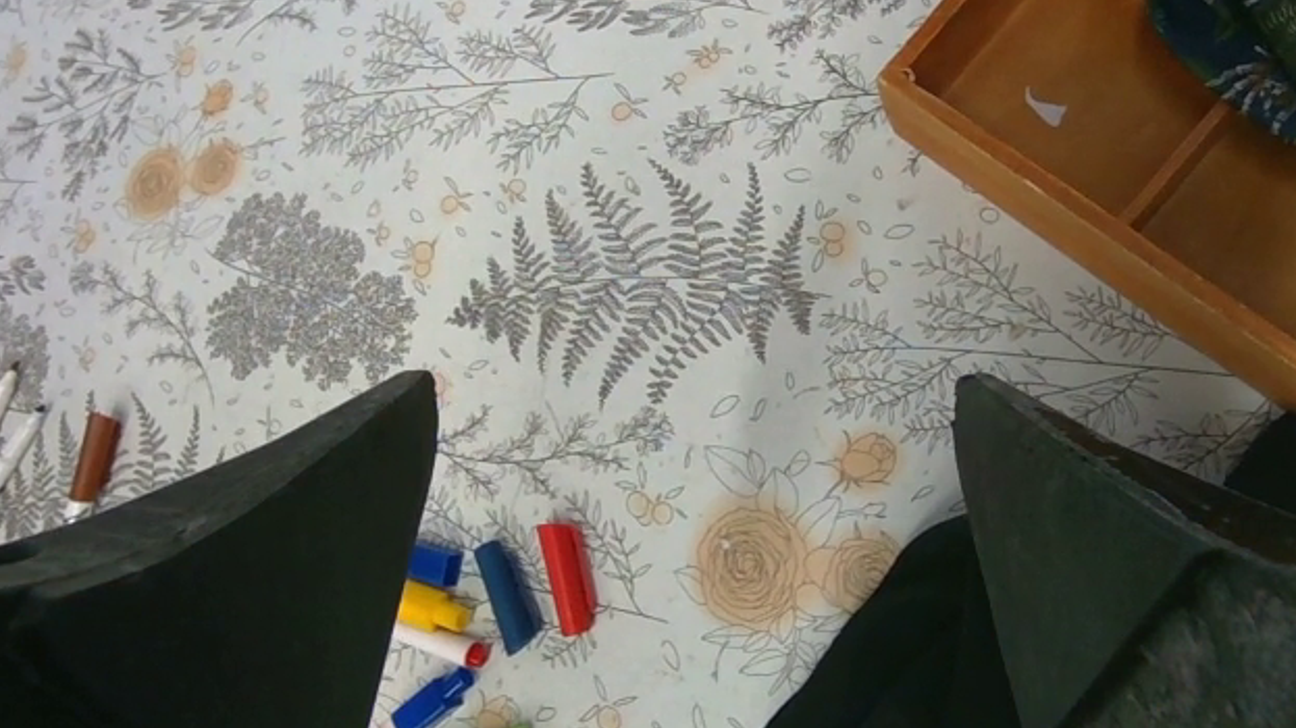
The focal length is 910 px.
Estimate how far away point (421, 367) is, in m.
0.384
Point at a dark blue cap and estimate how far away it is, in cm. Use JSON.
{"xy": [510, 598], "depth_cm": 33.9}
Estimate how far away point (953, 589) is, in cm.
26.9
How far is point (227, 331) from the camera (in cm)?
42.5
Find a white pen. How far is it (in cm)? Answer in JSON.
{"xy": [1, 469], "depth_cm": 44.8}
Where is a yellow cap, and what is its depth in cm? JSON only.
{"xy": [429, 612], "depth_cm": 34.5}
